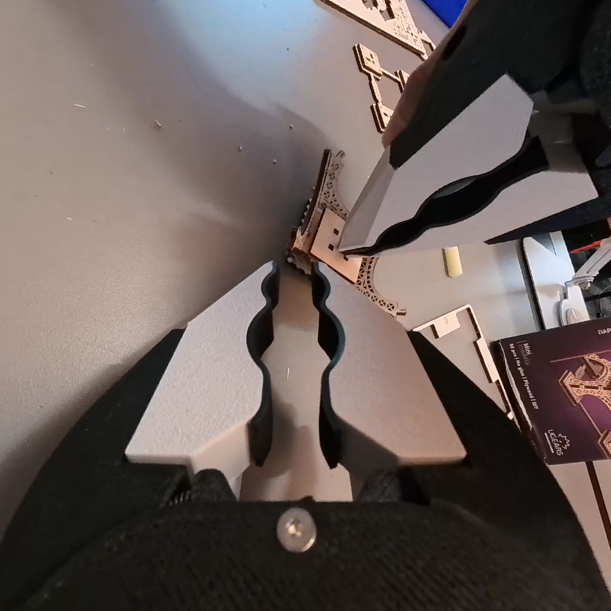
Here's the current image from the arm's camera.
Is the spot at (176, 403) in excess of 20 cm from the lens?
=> No
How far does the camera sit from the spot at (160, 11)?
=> Approximately 16.2 cm
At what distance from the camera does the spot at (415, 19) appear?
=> Approximately 39.2 cm
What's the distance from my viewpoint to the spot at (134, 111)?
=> Approximately 14.0 cm
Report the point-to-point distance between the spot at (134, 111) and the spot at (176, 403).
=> Approximately 13.2 cm
